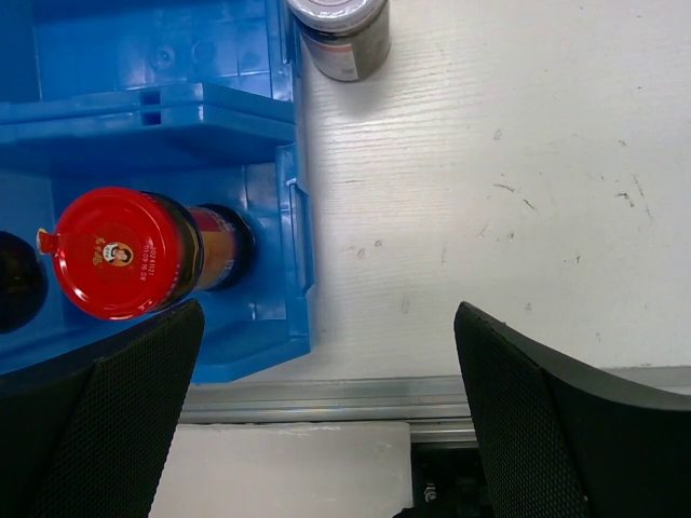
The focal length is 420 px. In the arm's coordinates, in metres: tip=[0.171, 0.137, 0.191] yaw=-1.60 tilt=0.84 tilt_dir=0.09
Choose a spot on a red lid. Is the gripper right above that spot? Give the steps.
Red lid: at (116, 247)
Where the gripper would land: (368, 273)
Error right in the image: about -0.112 m
Error up in the image: about 0.021 m
Image right, in the arm's axes = (cos(yaw), sin(yaw)) = (cos(-1.60), sin(-1.60)) = (-0.029, -1.000)
Image up, in the arm's axes = (-sin(yaw), cos(yaw)) = (1.000, -0.029)
Move = error right * image right + error up * image up = -0.112 * (-0.029, -1.000) + 0.021 * (1.000, -0.029) = (0.024, 0.111) m
Goal = tip + move = (0.171, 0.137) + (0.024, 0.111) = (0.195, 0.248) m
Distance to move = sqrt(0.024^2 + 0.111^2) = 0.114 m
Lined up (within 0.02 m)? 0.114 >= 0.02, so no
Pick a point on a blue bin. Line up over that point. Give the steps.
Blue bin: at (168, 97)
Where the gripper would land: (368, 273)
Error right in the image: about -0.099 m
Error up in the image: about 0.100 m
Image right, in the arm's axes = (cos(yaw), sin(yaw)) = (cos(-1.60), sin(-1.60)) = (-0.029, -1.000)
Image up, in the arm's axes = (-sin(yaw), cos(yaw)) = (1.000, -0.029)
Move = error right * image right + error up * image up = -0.099 * (-0.029, -1.000) + 0.100 * (1.000, -0.029) = (0.103, 0.096) m
Goal = tip + move = (0.171, 0.137) + (0.103, 0.096) = (0.274, 0.233) m
Distance to move = sqrt(0.103^2 + 0.096^2) = 0.141 m
Already lined up (within 0.02 m)? 0.141 >= 0.02, so no
